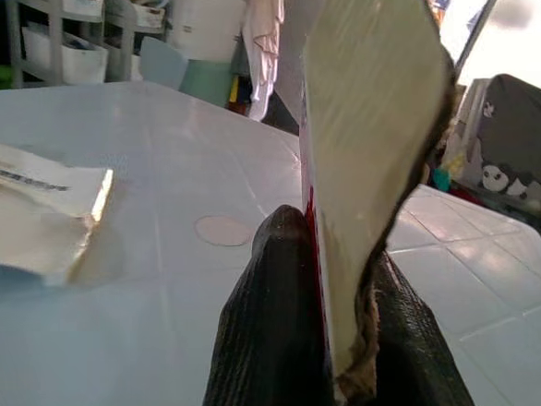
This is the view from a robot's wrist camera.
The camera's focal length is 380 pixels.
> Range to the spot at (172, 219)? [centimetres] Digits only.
32.1
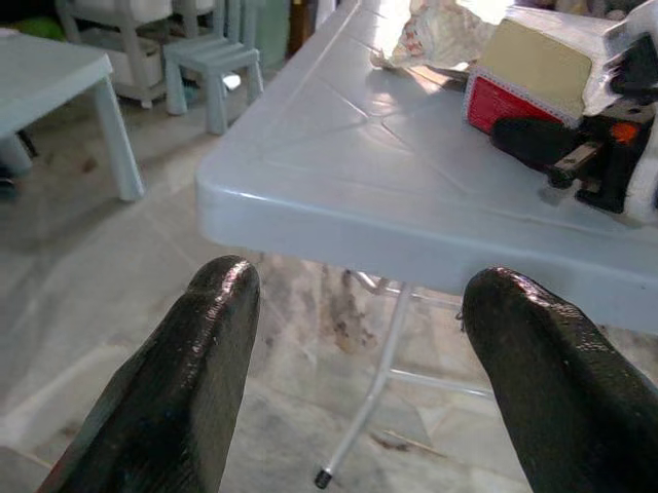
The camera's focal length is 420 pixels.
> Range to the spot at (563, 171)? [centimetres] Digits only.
24.0
